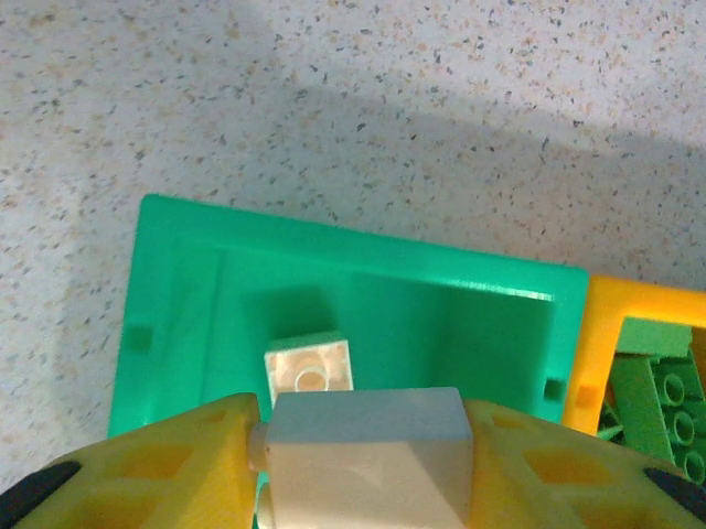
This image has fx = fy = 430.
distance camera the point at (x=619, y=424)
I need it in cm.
17.6 cm
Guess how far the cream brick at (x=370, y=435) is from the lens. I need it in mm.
77 mm
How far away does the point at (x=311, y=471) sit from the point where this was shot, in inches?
3.0 in
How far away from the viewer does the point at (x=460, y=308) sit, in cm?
18.1 cm
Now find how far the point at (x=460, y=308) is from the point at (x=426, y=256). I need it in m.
0.076 m
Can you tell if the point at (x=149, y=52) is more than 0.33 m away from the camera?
no
